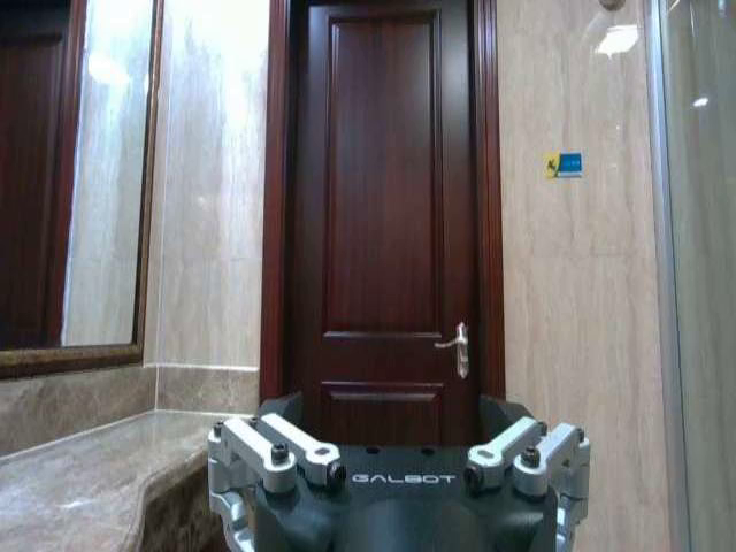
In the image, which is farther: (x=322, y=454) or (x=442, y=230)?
(x=442, y=230)

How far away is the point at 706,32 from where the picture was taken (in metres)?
1.284

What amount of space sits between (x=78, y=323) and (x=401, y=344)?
118.9 centimetres

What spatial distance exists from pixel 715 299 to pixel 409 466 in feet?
5.023

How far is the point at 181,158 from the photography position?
1416mm

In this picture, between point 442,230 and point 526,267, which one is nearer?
point 526,267

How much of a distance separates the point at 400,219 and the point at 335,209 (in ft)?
0.833

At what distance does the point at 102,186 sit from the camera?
1419mm

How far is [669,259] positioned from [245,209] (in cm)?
146.1

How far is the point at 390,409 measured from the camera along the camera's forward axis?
1.360 m

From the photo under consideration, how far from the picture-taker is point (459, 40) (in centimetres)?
147.4

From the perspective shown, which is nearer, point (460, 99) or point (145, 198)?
point (145, 198)

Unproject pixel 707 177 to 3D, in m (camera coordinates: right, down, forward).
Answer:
(1.103, -0.251, 1.236)

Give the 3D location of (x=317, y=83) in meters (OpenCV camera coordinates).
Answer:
(-0.226, -0.590, 1.503)

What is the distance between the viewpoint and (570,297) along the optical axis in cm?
126.1

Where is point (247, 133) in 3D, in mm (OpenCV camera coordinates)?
(-477, -410, 1409)

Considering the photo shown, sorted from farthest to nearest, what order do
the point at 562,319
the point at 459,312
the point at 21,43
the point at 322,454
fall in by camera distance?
the point at 459,312 > the point at 562,319 > the point at 21,43 > the point at 322,454

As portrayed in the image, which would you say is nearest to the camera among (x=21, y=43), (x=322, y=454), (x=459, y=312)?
(x=322, y=454)

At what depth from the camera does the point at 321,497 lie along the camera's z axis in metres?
0.127

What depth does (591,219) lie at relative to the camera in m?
1.284

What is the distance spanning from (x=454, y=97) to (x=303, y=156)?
0.618m

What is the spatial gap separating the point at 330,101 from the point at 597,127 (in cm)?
98.5

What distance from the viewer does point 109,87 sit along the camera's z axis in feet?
4.776
